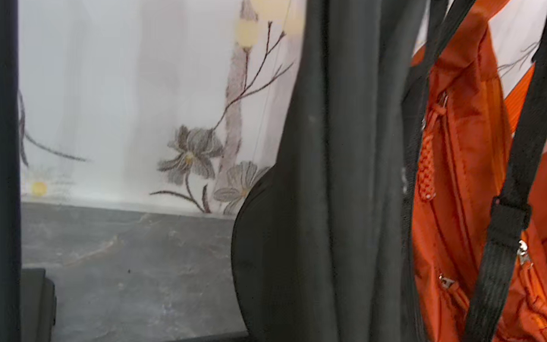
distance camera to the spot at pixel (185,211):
62.7 centimeters.
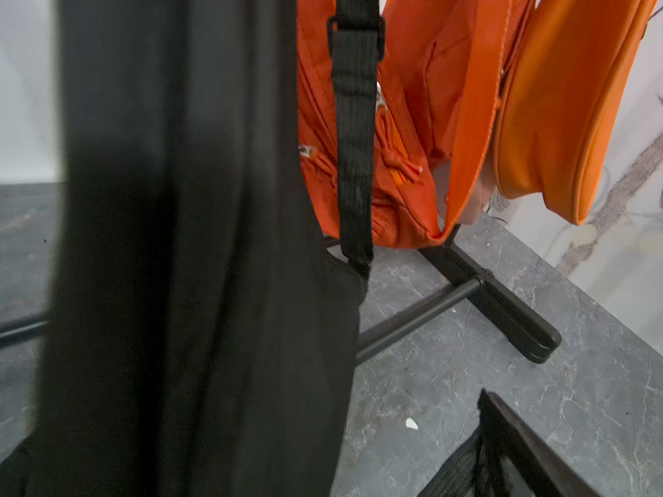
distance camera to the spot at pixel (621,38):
13.8 centimeters.
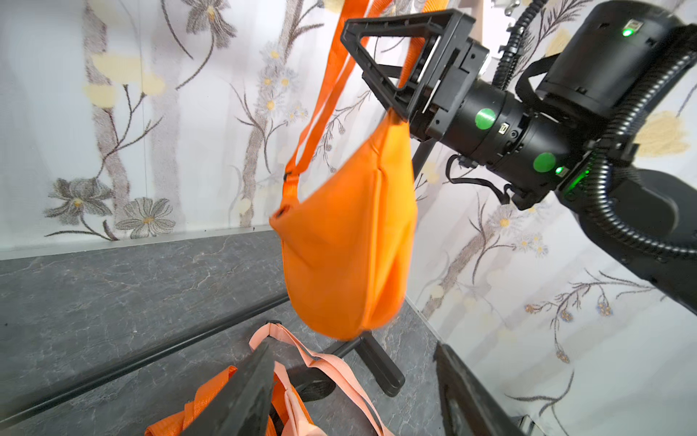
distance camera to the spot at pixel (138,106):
42.2 centimeters.
